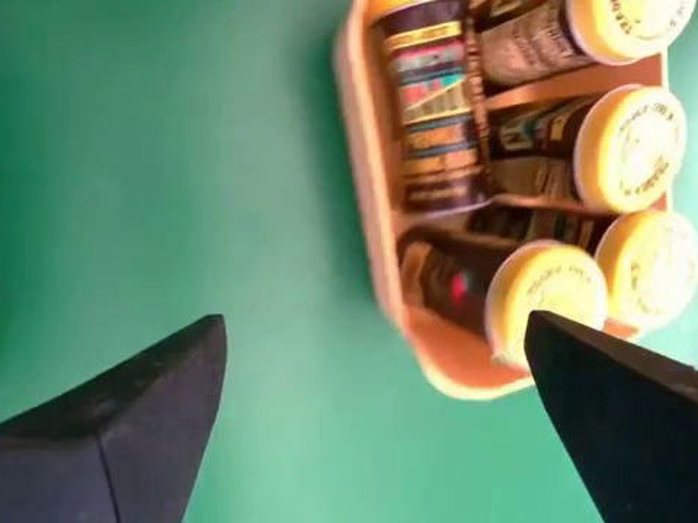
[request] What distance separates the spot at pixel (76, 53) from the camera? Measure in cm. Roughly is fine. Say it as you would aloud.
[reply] Twenty-one centimetres.
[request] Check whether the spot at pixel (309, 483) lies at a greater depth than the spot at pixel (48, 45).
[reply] Yes.
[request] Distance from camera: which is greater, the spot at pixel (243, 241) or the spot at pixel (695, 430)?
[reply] The spot at pixel (243, 241).
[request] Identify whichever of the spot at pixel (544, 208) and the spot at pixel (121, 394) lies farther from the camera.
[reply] The spot at pixel (544, 208).
